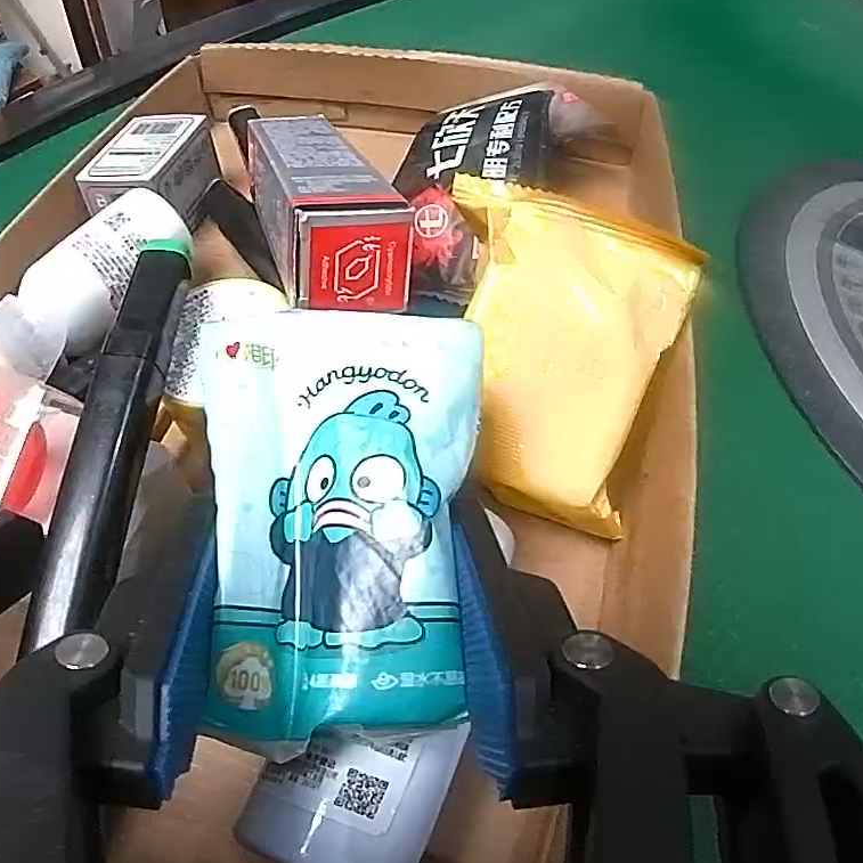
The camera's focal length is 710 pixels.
the depth at the box at pixel (338, 222), in inches? Digits only. 6.0
Estimate the light blue cartoon-fish pouch's real width, not how big it looks in the image. I need it in inches. Digits only. 1.4
Which is closer to the camera if you compare the yellow packet and the light blue cartoon-fish pouch? light blue cartoon-fish pouch
What's the distance between the yellow packet at pixel (578, 306) and the box at pixel (338, 222), in inches? Digits only. 2.3
